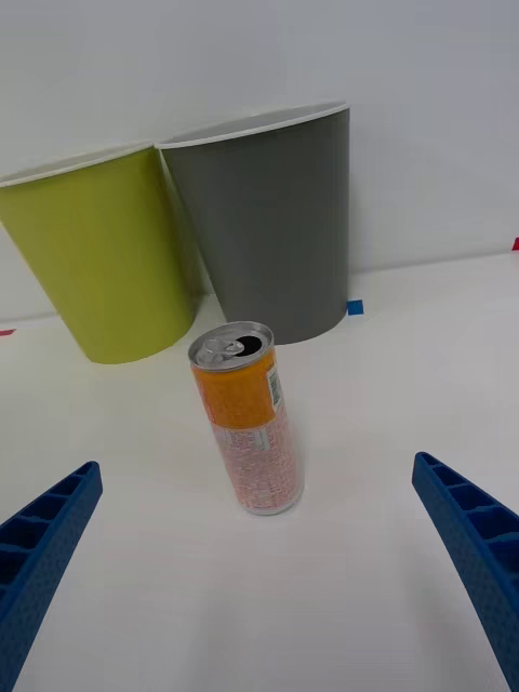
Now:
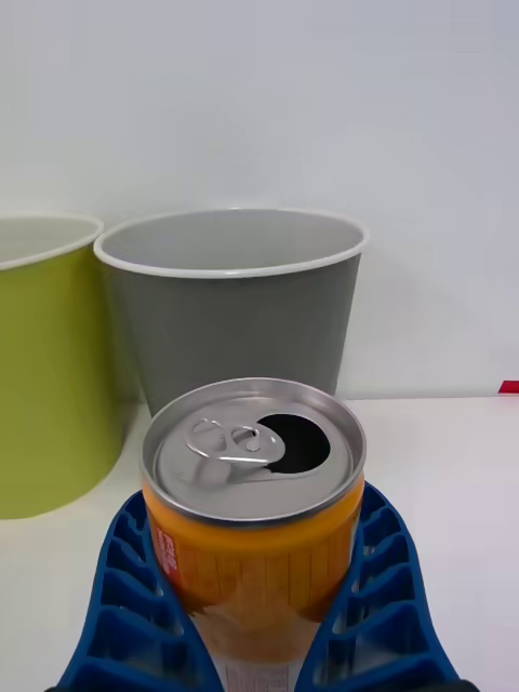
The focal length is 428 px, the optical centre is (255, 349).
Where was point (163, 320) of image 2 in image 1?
[205, 181]
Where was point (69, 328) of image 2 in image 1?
[143, 210]
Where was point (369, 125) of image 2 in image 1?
[360, 16]
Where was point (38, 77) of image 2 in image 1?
[98, 31]
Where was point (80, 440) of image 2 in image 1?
[160, 303]
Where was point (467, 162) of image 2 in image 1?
[453, 31]
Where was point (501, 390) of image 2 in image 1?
[513, 248]
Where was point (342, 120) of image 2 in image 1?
[336, 17]
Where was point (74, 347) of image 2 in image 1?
[147, 226]
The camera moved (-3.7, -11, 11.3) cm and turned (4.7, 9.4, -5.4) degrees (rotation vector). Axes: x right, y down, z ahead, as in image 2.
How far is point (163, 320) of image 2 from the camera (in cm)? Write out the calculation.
In image 1: (205, 181)
Lens distortion: small
With the camera's turn undone = (205, 181) rotated by (-4.7, -9.4, 5.4) degrees = (149, 209)
Shift in y = 209 − 320 = -111 px
Pixels from centre = 209 − 349 = -140 px
Depth = (focal length × move down − pixels from centre × move ahead) / shift = (428 × (-11) − (-140) × 11.3) / (-111) = (-4708 − (-1582)) / (-111) = -3126 / (-111) = 28.2 cm
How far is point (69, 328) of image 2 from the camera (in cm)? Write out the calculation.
In image 1: (143, 210)
Lens distortion: small
With the camera's turn undone = (143, 210) rotated by (-4.7, -9.4, 5.4) degrees = (81, 228)
Shift in y = 228 − 328 = -100 px
Pixels from centre = 228 − 349 = -121 px
Depth = (focal length × move down − pixels from centre × move ahead) / shift = (428 × (-11) − (-121) × 11.3) / (-100) = (-4708 − (-1367.3)) / (-100) = -3340.7 / (-100) = 33.4 cm
